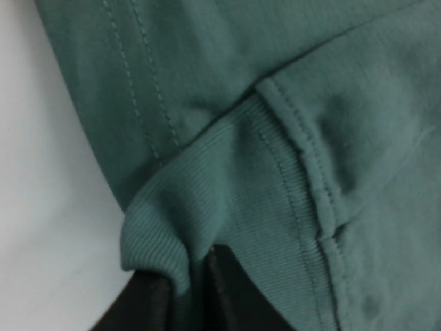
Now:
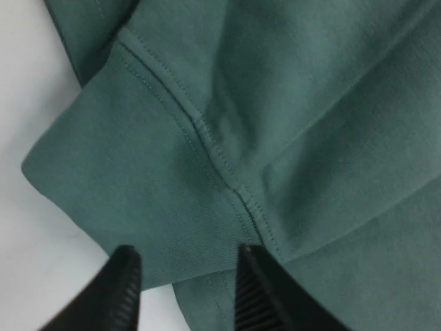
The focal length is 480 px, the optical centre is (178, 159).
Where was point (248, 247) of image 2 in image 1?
on the gripper
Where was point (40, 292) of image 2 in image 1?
out of view
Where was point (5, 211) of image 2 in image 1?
out of view
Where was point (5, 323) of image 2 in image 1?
out of view
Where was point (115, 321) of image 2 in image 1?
on the gripper
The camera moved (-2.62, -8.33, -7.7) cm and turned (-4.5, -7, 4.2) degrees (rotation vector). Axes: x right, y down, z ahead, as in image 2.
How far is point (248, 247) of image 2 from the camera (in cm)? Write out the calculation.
Same point in image 1: it moves with the camera, so can't triangulate
Estimated depth ≈ 11.3 cm
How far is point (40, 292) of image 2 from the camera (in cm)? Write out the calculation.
Same point in image 1: out of view, so can't triangulate
Estimated depth ≈ 20.6 cm
